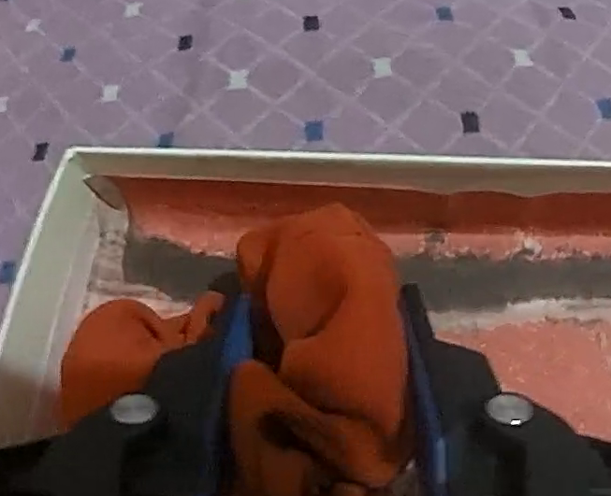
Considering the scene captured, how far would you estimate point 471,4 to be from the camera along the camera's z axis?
208 millimetres

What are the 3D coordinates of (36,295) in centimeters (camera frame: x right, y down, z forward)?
(-7.2, 1.5, 14.3)

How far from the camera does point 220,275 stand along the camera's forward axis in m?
0.165

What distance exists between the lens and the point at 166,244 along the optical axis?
0.570 ft

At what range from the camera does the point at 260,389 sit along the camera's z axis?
0.320ft

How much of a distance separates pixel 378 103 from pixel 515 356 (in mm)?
96

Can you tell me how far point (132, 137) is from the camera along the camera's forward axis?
198mm

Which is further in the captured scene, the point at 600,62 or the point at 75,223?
the point at 600,62

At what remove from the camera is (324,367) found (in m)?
0.098

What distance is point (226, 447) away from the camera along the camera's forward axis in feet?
0.296

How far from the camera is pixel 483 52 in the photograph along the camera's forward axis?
0.196 metres

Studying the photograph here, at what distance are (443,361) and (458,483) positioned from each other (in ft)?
0.091

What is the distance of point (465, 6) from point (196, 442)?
0.640 ft

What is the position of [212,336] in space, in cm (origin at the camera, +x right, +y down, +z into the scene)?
(-1.7, 1.6, 10.3)

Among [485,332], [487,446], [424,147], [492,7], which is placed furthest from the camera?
[492,7]

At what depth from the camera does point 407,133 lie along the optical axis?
18.6 cm

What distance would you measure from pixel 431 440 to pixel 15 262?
155mm

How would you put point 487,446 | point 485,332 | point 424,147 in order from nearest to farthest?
point 487,446, point 485,332, point 424,147

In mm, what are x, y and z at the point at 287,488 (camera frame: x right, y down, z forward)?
(-3, 44, 98)

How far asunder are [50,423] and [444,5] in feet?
0.669

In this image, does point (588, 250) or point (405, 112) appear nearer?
point (588, 250)

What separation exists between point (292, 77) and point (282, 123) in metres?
0.021
